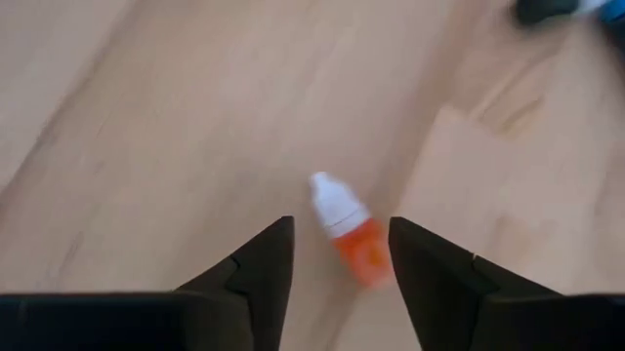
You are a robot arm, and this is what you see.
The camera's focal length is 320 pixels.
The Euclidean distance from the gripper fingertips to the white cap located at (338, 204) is 2.1 cm.
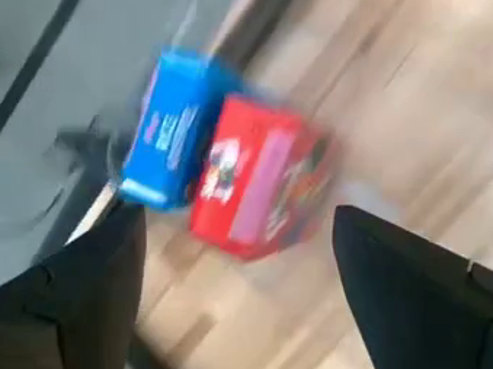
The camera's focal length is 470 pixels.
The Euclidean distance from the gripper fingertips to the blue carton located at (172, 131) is 13.1 cm.
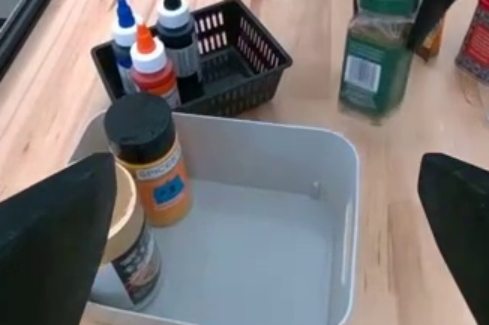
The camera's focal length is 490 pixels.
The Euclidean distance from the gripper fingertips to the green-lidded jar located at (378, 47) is 28.2 cm.
